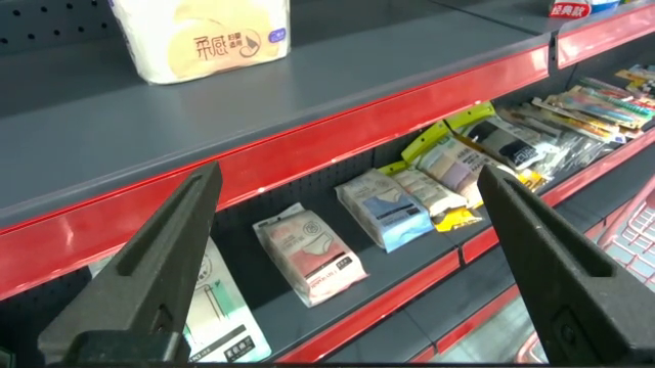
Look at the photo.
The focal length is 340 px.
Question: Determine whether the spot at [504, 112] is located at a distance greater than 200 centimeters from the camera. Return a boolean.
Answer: False

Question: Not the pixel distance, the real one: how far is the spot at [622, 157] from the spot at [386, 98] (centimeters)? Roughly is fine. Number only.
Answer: 96

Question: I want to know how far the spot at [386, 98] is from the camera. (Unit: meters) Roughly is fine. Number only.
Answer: 0.32

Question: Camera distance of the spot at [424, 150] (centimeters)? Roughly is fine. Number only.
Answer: 85

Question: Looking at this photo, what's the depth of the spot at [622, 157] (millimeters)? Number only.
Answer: 915

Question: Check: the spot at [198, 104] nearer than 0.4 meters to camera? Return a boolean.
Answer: True

